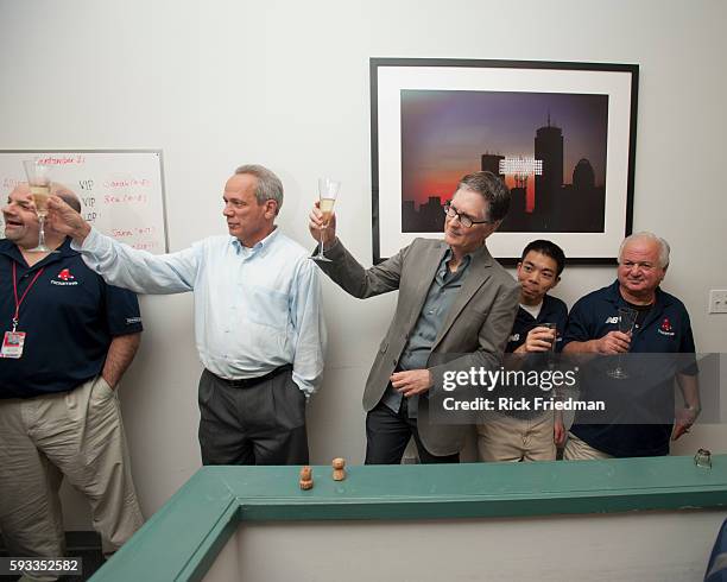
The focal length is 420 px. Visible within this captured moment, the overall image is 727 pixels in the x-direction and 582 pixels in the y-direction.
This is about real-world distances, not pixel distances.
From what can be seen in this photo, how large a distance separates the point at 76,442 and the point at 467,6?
2657 mm

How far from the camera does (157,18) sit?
1.96 meters

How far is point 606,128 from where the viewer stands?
215cm

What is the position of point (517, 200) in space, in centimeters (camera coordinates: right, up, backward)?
(78, 46, -215)

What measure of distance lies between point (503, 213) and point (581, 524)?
1.03 metres

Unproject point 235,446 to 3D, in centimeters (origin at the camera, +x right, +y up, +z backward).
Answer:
(-55, -67, -183)

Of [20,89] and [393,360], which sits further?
[20,89]

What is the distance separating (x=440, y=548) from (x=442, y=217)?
5.05 ft

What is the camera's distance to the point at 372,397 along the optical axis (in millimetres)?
1729

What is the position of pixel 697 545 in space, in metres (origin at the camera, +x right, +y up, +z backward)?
(0.75, -0.57, -0.94)

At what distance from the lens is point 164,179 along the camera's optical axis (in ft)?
6.73

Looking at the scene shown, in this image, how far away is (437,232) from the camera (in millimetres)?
2129

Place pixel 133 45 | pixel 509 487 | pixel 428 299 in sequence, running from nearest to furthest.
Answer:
pixel 509 487 → pixel 428 299 → pixel 133 45

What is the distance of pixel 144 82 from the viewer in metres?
1.99

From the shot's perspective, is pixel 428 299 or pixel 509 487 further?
pixel 428 299

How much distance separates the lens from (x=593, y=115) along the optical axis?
7.01ft

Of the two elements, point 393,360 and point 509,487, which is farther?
point 393,360

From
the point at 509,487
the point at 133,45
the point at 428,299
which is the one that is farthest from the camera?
the point at 133,45

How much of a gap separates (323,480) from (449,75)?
1890 millimetres

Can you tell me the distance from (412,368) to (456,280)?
383 mm

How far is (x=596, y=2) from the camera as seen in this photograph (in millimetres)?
2068

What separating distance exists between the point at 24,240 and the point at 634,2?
303 cm

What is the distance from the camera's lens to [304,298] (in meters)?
1.77
